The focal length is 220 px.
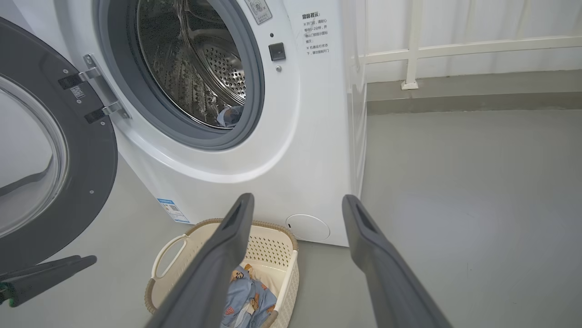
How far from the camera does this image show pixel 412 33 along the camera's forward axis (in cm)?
87.4

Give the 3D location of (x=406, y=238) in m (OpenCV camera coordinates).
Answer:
(0.278, 0.183, 0.537)

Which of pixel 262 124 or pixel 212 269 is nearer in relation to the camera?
pixel 212 269

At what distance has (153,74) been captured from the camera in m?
0.497

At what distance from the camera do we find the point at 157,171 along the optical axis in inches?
22.34

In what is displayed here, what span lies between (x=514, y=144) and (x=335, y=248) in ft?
2.294

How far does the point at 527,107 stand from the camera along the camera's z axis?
0.865 meters

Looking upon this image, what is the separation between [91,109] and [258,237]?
433 mm

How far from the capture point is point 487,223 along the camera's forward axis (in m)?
0.522

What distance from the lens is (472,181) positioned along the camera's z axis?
2.064 feet

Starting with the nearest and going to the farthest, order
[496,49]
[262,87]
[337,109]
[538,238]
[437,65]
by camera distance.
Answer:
[337,109] → [262,87] → [538,238] → [496,49] → [437,65]

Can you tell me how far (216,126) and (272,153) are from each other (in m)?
0.172

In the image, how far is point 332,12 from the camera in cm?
25.2

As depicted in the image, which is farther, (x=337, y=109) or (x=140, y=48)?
(x=140, y=48)

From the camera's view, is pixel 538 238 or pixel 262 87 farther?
pixel 538 238

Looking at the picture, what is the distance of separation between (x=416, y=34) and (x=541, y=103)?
1.864 feet

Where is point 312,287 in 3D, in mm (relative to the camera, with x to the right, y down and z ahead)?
(47, 275, 493)

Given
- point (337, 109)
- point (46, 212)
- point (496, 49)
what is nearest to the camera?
point (337, 109)

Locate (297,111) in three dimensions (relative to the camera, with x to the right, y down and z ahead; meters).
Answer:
(0.009, -0.080, 0.347)

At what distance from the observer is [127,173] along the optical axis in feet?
3.661

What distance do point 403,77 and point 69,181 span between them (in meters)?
1.223

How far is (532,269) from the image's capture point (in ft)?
1.389

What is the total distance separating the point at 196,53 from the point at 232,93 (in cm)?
16.6
